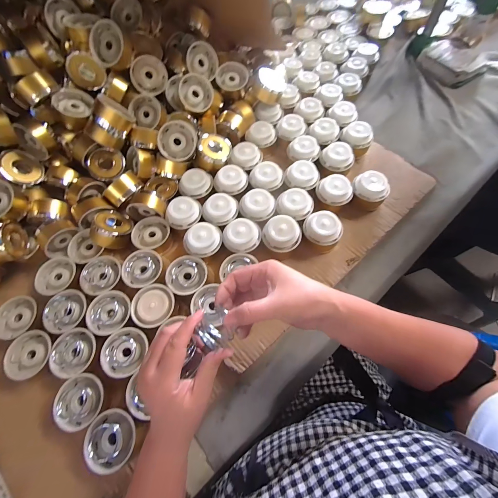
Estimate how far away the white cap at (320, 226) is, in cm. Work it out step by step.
Edges: (302, 228), (343, 228)
Actual span ≈ 7.0 cm
Span in pixels = 343 - 302 = 41 px
Focal length ≈ 270 px
Distance = focal length × actual span / span in pixels = 270 × 7.0 / 41 = 46.1 cm
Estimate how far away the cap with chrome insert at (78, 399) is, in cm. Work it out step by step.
Edges: (78, 375), (77, 431)
Actual span ≈ 7.8 cm
Span in pixels = √((78 - 77)² + (431 - 375)²) = 56 px
Distance = focal length × actual span / span in pixels = 270 × 7.8 / 56 = 37.6 cm
